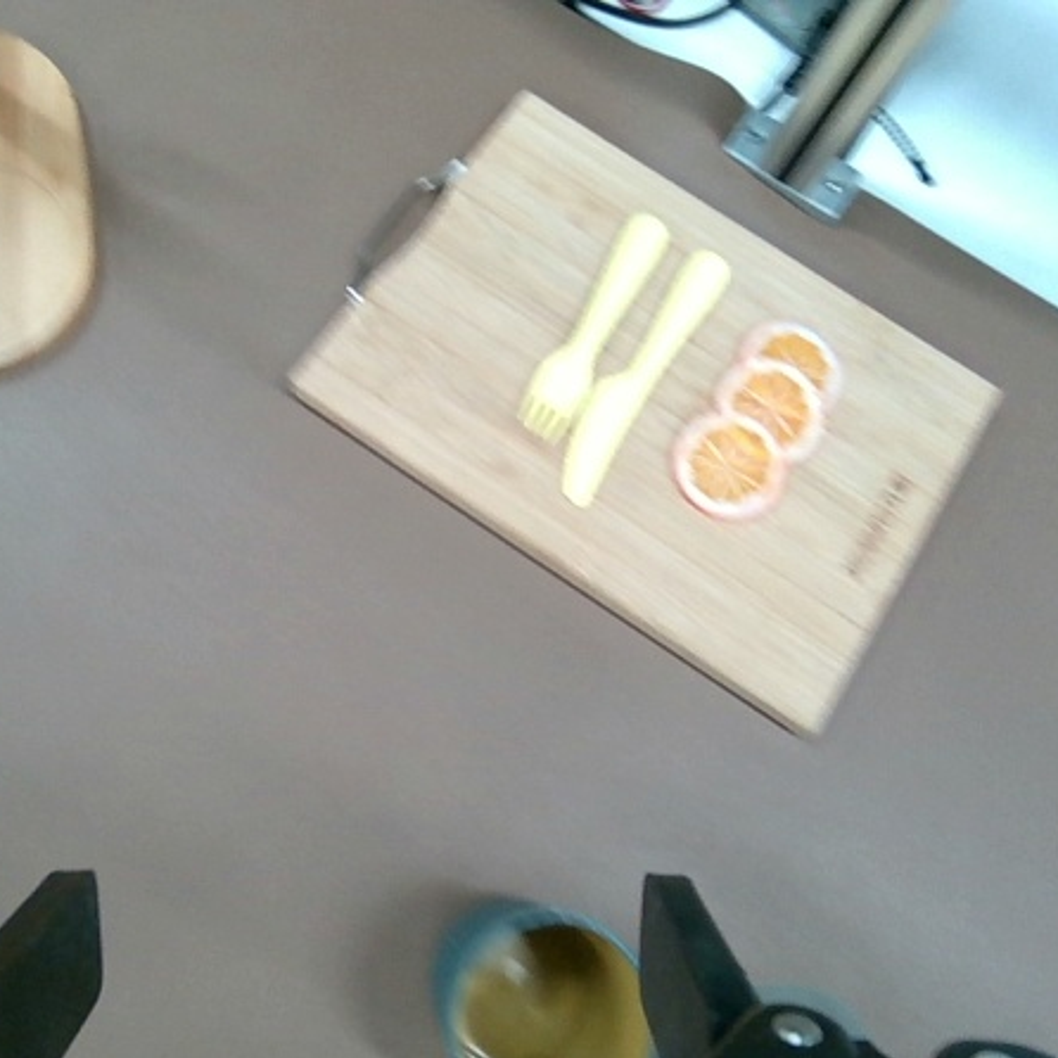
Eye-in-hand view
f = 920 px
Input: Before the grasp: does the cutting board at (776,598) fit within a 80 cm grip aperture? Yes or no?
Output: Yes.
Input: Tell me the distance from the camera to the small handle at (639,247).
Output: Around 51.9 cm.
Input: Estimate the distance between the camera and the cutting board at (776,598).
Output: Around 48.2 cm.
